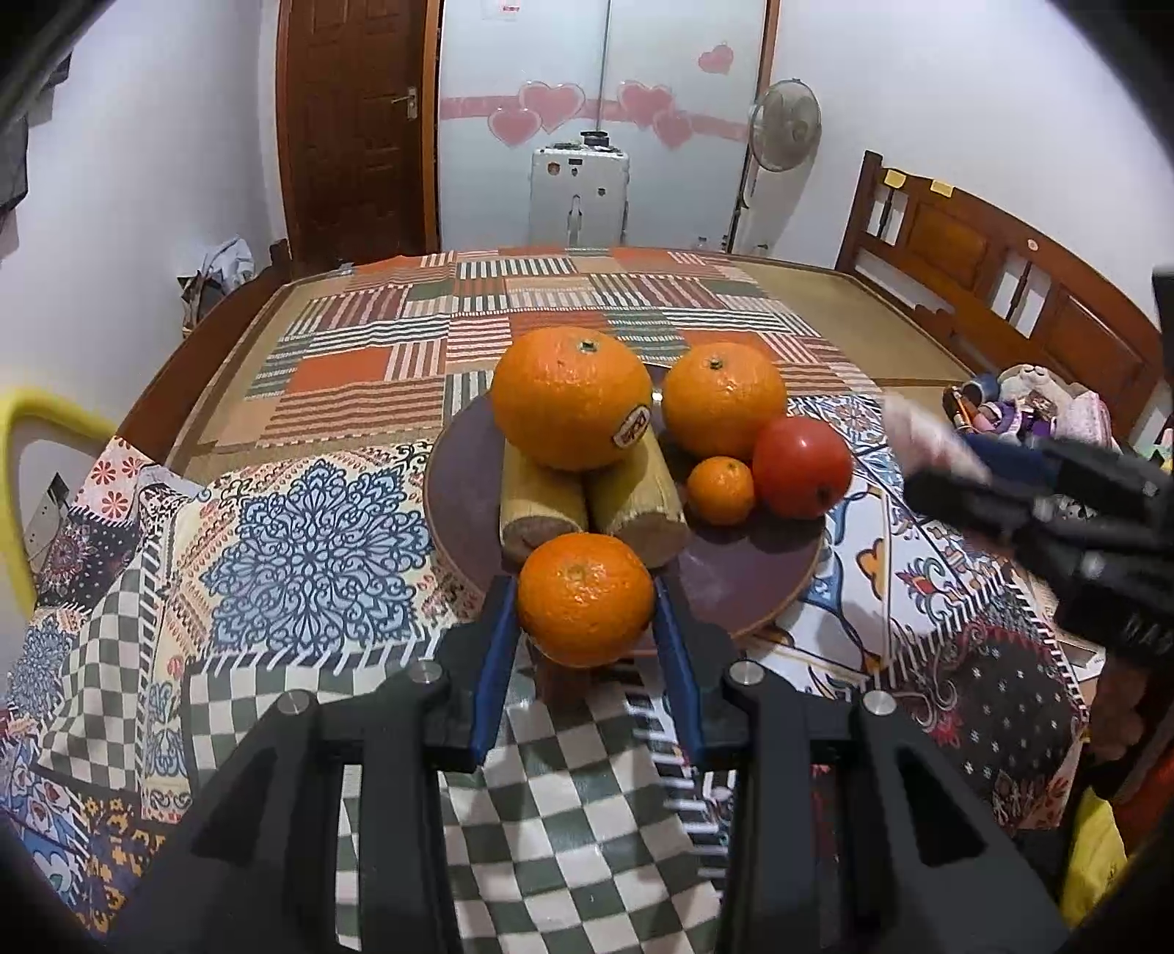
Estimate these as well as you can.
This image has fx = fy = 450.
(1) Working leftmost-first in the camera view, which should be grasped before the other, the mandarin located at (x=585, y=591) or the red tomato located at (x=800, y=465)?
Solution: the mandarin
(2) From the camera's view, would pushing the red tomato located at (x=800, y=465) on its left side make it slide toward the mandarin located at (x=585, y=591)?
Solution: no
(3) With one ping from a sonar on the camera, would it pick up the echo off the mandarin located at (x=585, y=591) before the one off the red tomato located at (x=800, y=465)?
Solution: yes
